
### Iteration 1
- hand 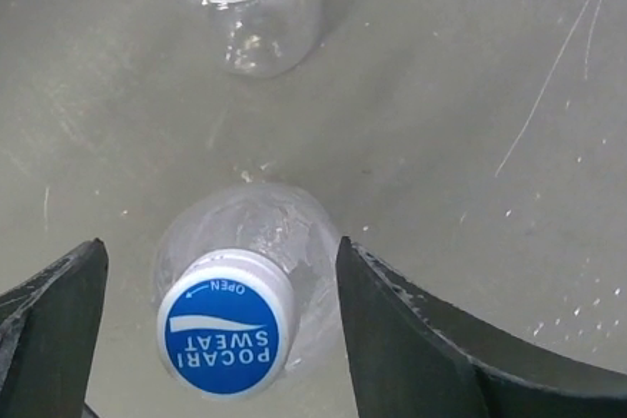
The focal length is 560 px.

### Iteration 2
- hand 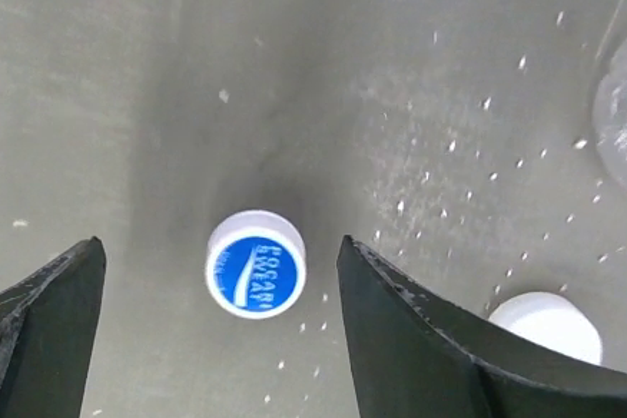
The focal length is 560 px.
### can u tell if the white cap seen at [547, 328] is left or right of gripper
Right.

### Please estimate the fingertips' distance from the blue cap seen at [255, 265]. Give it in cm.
Approximately 1.9 cm.

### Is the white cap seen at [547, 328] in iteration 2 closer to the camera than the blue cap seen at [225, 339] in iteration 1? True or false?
False.

